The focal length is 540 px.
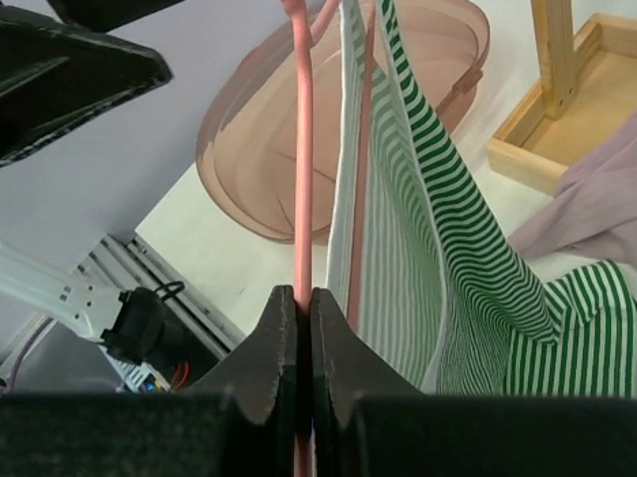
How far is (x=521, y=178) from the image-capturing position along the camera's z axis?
651 mm

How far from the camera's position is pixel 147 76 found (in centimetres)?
20.8

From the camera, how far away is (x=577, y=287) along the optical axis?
1.817ft

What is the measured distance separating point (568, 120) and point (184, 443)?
733mm

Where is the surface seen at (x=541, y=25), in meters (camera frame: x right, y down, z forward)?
(0.236, -0.227, 0.559)

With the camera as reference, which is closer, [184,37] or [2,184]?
[2,184]

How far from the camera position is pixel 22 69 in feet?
0.645

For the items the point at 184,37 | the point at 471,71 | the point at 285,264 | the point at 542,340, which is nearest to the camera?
the point at 542,340

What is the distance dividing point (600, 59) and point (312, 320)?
2.395 feet

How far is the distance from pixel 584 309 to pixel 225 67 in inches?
28.22

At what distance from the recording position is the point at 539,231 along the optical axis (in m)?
0.583

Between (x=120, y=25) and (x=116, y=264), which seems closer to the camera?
(x=120, y=25)

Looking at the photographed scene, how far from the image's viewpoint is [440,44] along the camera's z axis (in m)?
0.772

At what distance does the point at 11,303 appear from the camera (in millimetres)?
879

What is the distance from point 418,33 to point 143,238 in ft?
1.832

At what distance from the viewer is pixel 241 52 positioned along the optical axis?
96.7 cm

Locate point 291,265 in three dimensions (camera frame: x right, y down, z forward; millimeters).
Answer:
(-37, 38, 748)
